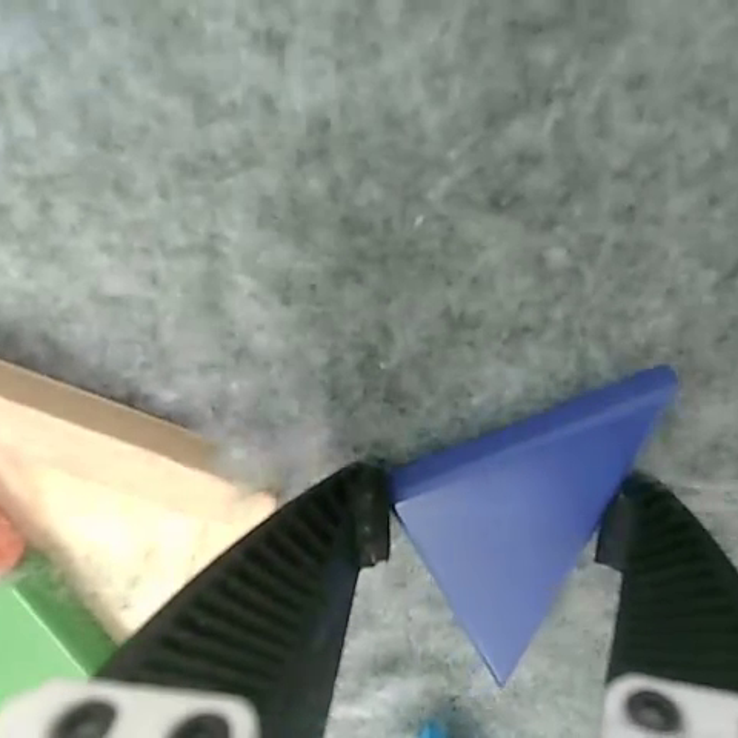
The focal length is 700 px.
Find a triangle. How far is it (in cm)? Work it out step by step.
Pixel: (532, 492)
Edge pixels: (449, 447), (594, 532)
Span in pixels = sqrt((594 - 449)^2 + (532 - 447)^2) = 168 px
True span: about 2.9 cm
Depth = focal length * true span / span in pixels = 700 * 2.9 / 168 = 12.1 cm
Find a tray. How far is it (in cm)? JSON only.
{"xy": [63, 402], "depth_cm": 11.4}
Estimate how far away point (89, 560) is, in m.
0.130
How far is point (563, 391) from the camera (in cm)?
11.7
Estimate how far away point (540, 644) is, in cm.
14.0
